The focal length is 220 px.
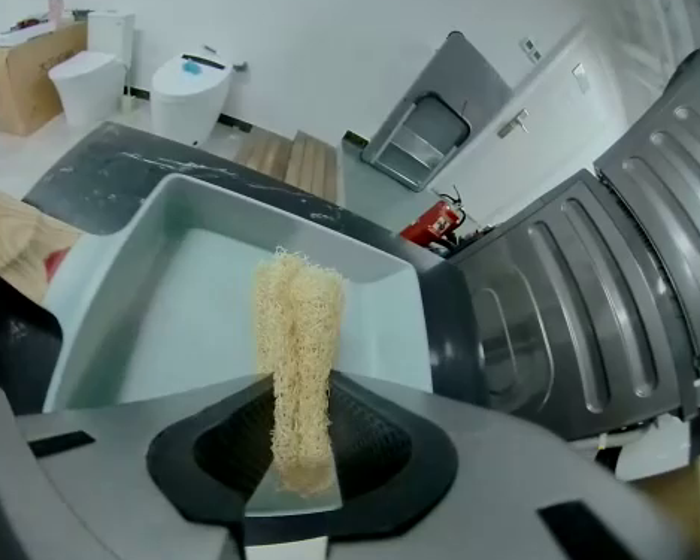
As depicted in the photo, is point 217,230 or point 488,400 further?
point 488,400

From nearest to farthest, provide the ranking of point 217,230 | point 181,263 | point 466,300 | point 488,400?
point 181,263 < point 217,230 < point 488,400 < point 466,300

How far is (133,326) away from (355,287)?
0.16 metres

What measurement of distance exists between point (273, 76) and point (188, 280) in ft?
5.87

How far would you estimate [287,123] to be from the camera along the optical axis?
1.48m

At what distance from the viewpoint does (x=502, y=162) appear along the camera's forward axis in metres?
1.85

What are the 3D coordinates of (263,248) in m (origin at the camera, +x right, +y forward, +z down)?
(-0.064, 0.158, -0.023)

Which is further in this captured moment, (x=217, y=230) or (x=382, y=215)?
(x=382, y=215)

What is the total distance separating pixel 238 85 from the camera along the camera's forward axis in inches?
45.25

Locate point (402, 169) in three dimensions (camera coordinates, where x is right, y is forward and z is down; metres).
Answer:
(0.437, 1.689, -0.865)

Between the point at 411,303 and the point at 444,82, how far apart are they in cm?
169.3

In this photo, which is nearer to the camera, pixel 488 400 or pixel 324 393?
pixel 324 393

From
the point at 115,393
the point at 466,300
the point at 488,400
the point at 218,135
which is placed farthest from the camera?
the point at 218,135

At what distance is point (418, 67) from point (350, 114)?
23.78 inches

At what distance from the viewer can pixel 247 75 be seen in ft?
3.61

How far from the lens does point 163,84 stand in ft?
2.17

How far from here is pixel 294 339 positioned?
0.325 feet

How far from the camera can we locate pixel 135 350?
0.09 metres

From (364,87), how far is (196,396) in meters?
1.88

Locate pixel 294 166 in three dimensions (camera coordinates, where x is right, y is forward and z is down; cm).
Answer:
(-33.8, 131.4, -73.1)

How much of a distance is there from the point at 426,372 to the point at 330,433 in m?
0.08

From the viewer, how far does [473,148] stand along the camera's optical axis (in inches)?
68.35

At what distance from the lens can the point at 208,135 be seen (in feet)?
3.93
